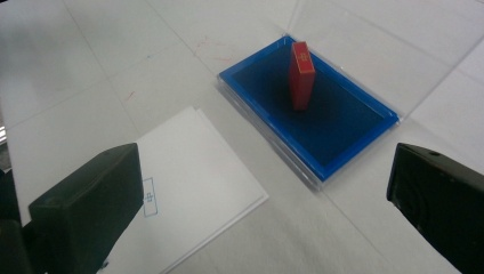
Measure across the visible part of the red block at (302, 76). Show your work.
Actual size ≈ 5.1 cm
Endpoints: (302, 41), (302, 110)
Apparent size = 110 − 41 = 69 px
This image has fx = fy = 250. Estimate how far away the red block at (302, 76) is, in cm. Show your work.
Depth = focal length × actual size ÷ apparent size = 250 × 5.1 ÷ 69 = 18.5 cm
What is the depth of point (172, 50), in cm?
27.8
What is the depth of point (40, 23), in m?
0.326
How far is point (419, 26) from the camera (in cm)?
26.3
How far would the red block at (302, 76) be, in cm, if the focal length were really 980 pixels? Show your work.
Depth = focal length × actual size ÷ apparent size = 980 × 5.1 ÷ 69 = 72.4 cm
